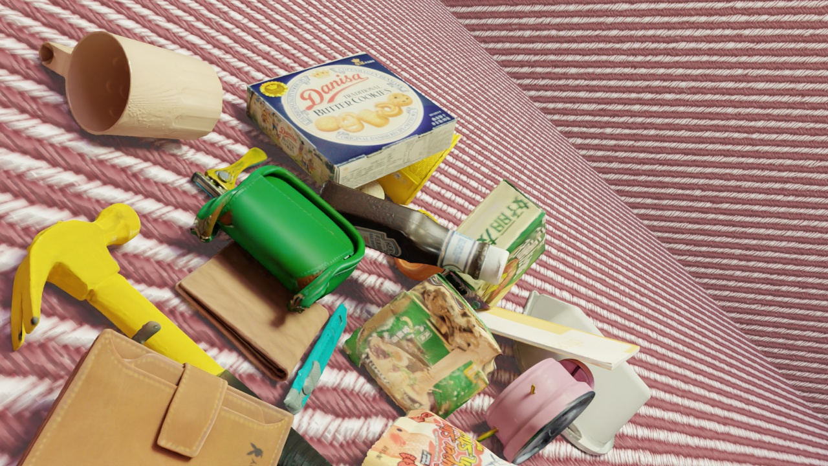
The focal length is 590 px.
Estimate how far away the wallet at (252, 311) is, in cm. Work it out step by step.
Edge pixels: (190, 272), (297, 366)
Actual size ≈ 12.1 cm
Size in pixels = sqrt((297 - 190)^2 + (366 - 272)^2) = 142 px
Depth = focal length * actual size / size in pixels = 590 * 12.1 / 142 = 50.3 cm
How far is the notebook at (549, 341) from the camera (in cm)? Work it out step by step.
Edge pixels: (478, 315), (631, 357)
Actual size ≈ 19.9 cm
Size in pixels = sqrt((631 - 478)^2 + (357 - 315)^2) = 159 px
Depth = focal length * actual size / size in pixels = 590 * 19.9 / 159 = 73.8 cm
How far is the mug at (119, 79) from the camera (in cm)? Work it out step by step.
Edge pixels: (42, 64), (217, 75)
Actual size ≈ 16.0 cm
Size in pixels = sqrt((217 - 42)^2 + (75 - 64)^2) = 175 px
Depth = focal length * actual size / size in pixels = 590 * 16.0 / 175 = 53.9 cm
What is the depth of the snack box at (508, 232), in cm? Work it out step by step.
Edge pixels: (534, 203), (457, 289)
Actual size ≈ 14.2 cm
Size in pixels = sqrt((534 - 457)^2 + (289 - 203)^2) = 115 px
Depth = focal length * actual size / size in pixels = 590 * 14.2 / 115 = 72.9 cm
